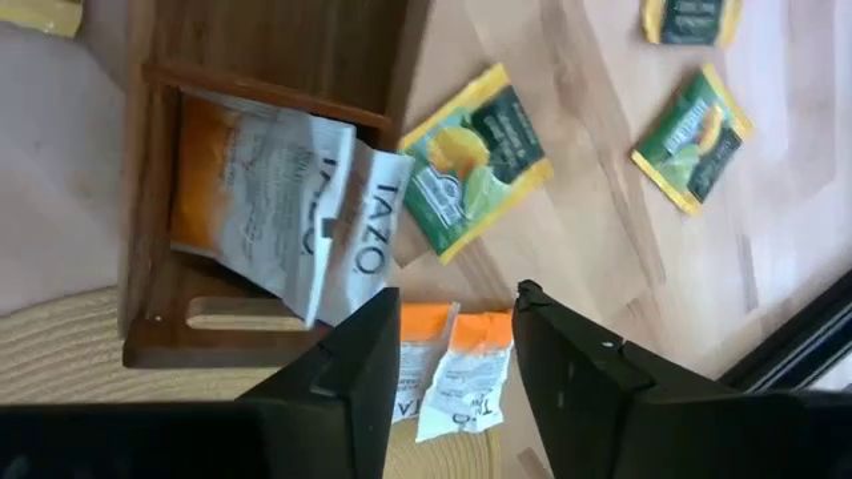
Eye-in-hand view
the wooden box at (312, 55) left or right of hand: left
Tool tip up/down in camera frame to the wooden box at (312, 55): up
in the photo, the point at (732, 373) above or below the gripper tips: below
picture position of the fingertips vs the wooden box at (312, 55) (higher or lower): lower
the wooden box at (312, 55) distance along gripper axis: 80 mm
